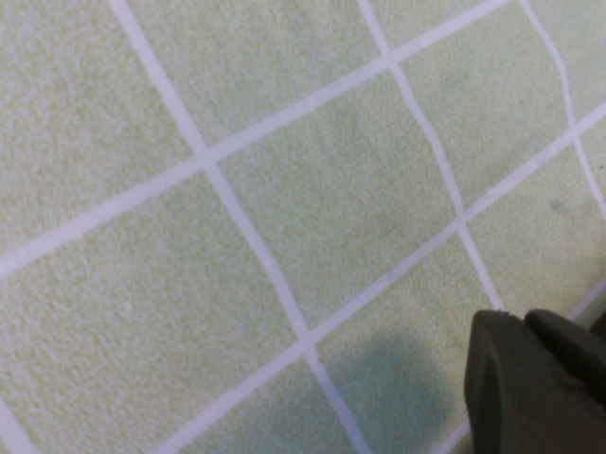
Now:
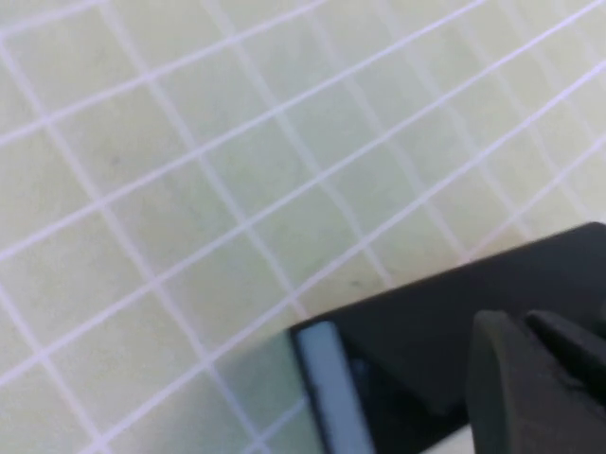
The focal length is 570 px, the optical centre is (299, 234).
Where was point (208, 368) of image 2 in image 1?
[295, 361]
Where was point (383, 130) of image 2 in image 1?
out of view
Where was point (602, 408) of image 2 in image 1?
on the gripper
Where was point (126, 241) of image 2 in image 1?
[146, 65]
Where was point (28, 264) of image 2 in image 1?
out of view
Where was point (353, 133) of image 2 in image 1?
out of view
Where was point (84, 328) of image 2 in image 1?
[36, 260]
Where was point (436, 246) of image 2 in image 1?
out of view
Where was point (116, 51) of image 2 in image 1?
out of view
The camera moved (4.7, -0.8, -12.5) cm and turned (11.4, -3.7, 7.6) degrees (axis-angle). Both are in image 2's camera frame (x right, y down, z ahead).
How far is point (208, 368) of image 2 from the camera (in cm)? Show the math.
Same point in image 1: (295, 361)
Lens distortion: small
Without the rotation = (295, 361) rotated by (-11.4, 3.7, -7.6) degrees = (359, 484)
Disparity in x = 359 - 208 = 151 px
Pixels from centre = 359 - 299 = 60 px
Depth = (focal length × move right - pixels from centre × move ahead) / disparity = (570 × 4.7 - 60 × (-12.5)) / 151 = (2679 - (-750)) / 151 = 3429 / 151 = 22.7 cm
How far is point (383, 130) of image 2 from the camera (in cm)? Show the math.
Same point in image 1: out of view, so can't triangulate
Depth by eye ≈ 29.1 cm
